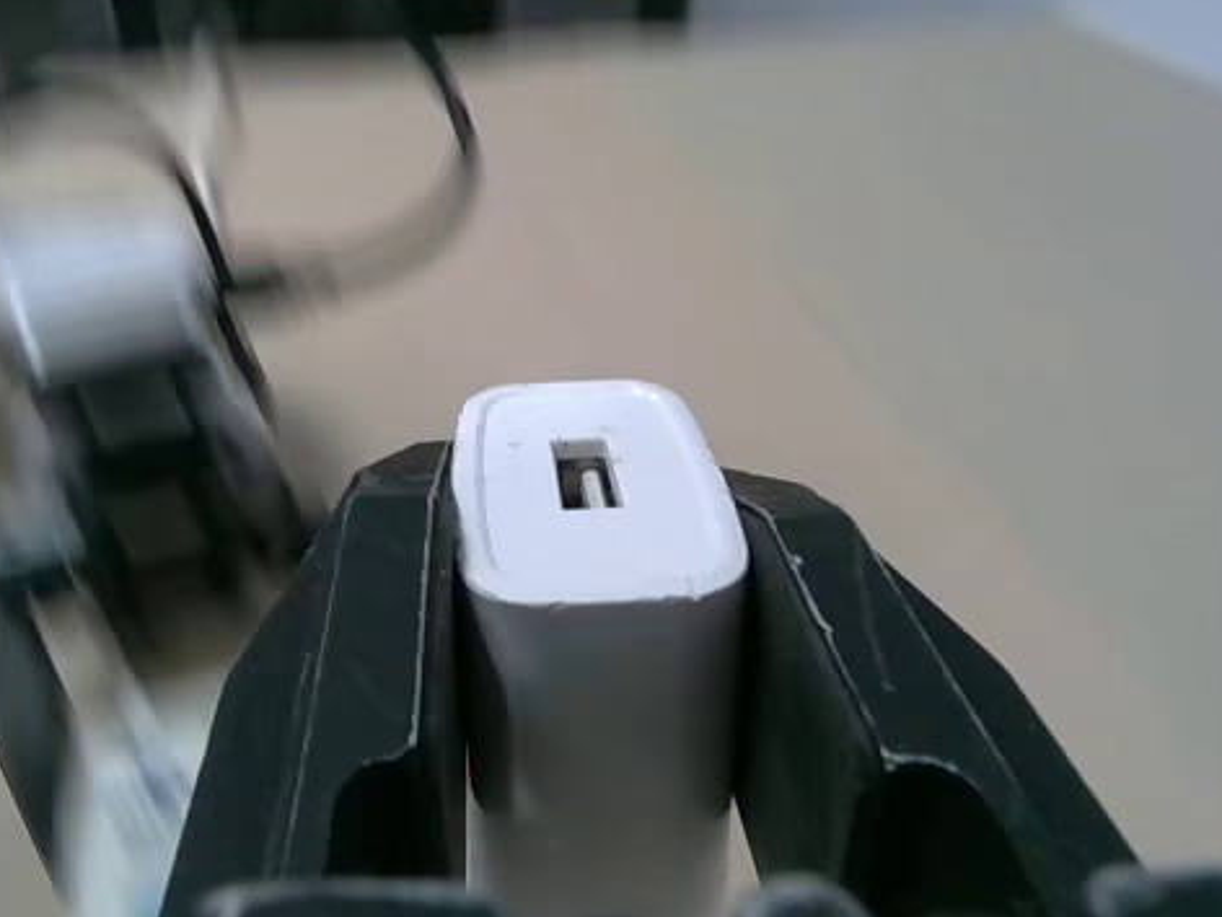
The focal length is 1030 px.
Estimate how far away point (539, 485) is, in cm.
8.2
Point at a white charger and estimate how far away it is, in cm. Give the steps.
Pixel: (596, 514)
Endpoints: (471, 685), (735, 672)
Size in pixels = √((735 − 471)² + (685 − 672)²) = 264 px
Actual size ≈ 2.0 cm
Depth = focal length × actual size ÷ size in pixels = 1030 × 2.0 ÷ 264 = 7.8 cm
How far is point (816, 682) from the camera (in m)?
0.065
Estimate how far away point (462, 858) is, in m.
0.068
